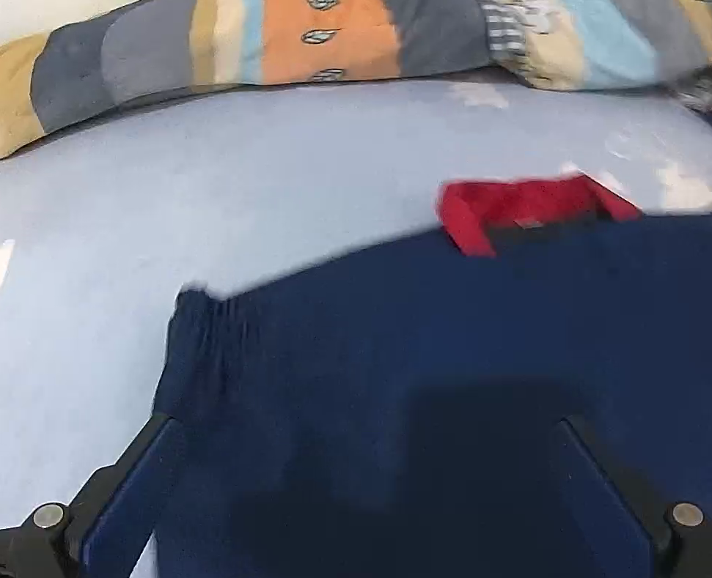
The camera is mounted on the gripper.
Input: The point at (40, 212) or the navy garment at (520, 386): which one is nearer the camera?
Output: The navy garment at (520, 386).
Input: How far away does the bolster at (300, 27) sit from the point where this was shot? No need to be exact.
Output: Approximately 0.49 metres.
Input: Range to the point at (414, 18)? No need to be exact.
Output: Approximately 0.50 metres.
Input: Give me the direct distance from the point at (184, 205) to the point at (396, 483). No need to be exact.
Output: Approximately 0.30 metres.
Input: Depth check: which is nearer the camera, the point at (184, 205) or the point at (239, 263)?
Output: The point at (239, 263).
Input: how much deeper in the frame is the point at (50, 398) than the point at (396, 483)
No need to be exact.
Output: Approximately 0.05 metres.
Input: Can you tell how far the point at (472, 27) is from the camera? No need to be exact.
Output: Approximately 0.48 metres.
